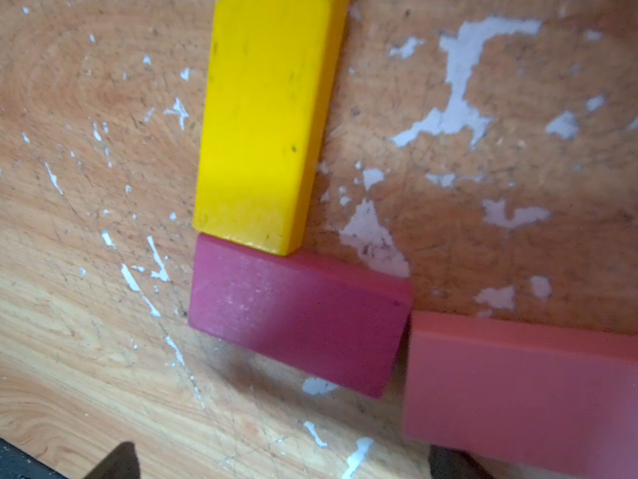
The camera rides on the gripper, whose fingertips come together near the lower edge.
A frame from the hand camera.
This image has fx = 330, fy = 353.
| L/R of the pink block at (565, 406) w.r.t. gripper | right |
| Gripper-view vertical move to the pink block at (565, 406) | up |
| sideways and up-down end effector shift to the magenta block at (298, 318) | right 3 mm, then up 37 mm |
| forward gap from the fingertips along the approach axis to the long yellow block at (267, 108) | 26 mm |
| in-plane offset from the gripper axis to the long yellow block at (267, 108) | left 5 mm, then up 84 mm |
